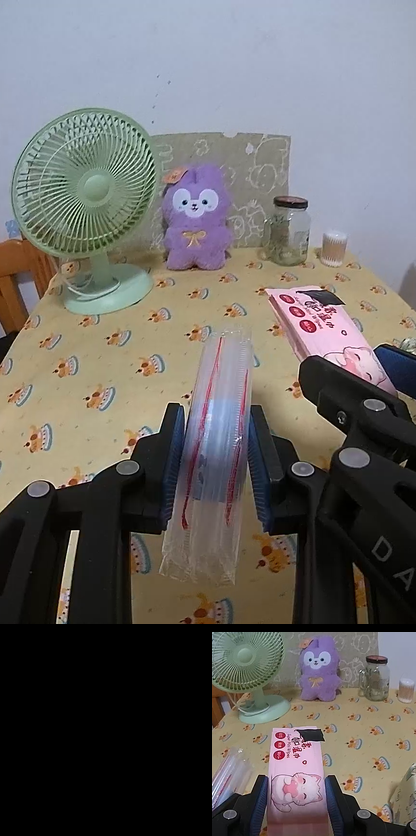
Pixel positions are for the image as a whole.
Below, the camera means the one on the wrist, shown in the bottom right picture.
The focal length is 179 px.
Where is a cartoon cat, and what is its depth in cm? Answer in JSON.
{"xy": [296, 782], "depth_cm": 11.8}
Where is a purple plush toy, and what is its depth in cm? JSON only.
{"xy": [320, 669], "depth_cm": 53.4}
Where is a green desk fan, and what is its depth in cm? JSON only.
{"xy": [244, 666], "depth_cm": 38.6}
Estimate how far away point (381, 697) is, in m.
0.53
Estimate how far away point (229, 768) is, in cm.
13.6
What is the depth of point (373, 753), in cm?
35.0
